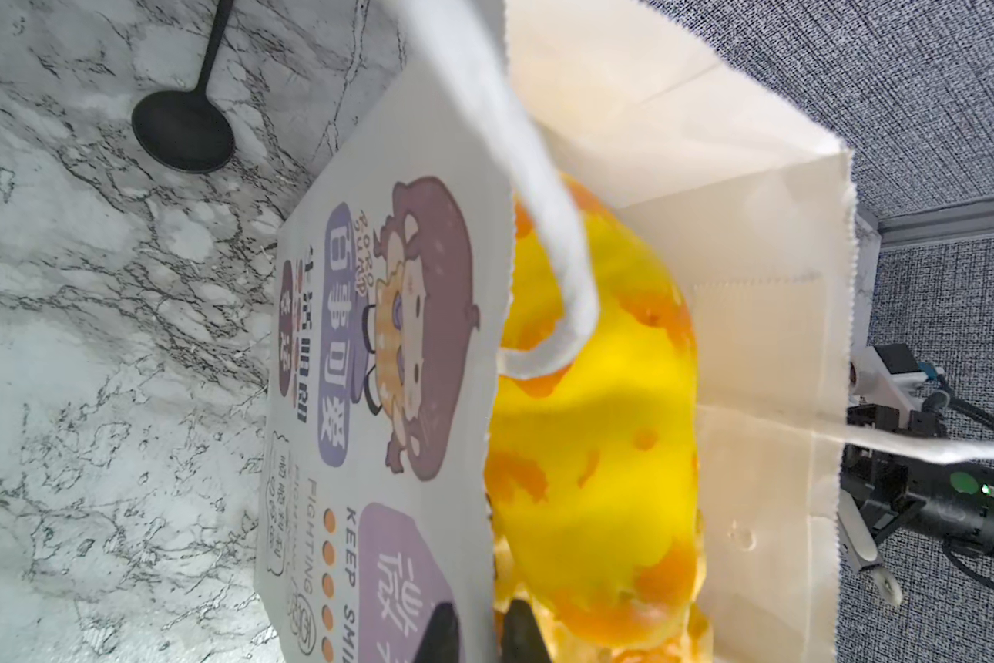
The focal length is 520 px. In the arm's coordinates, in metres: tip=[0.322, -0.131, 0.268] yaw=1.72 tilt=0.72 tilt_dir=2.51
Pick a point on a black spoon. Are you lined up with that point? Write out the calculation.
Black spoon: at (181, 127)
Going straight down, the gripper lands at: (389, 563)
Error right in the picture ≈ -0.036 m
Error up in the picture ≈ 0.162 m
Picture right, in the arm's axes = (cos(yaw), sin(yaw)) = (cos(1.72), sin(1.72)) = (-0.149, 0.989)
Picture up, in the arm's axes = (-sin(yaw), cos(yaw)) = (-0.989, -0.149)
Move = error right × picture right + error up × picture up = -0.036 × (-0.149, 0.989) + 0.162 × (-0.989, -0.149) = (-0.155, -0.060) m
Target = tip + move = (0.322, -0.131) + (-0.155, -0.060) = (0.167, -0.191) m
Distance to move = √((-0.155)² + (-0.060)²) = 0.166 m
Lined up (within 0.02 m)? 0.166 ≥ 0.02, so no
